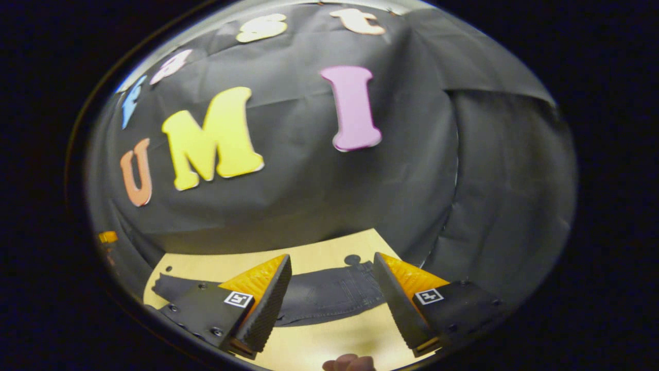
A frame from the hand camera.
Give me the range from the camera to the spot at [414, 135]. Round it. Roughly 57cm from the viewpoint.
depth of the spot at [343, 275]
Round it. The camera is 42cm from the spot at [343, 275].
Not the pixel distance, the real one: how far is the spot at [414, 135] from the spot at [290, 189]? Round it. 52cm or so.
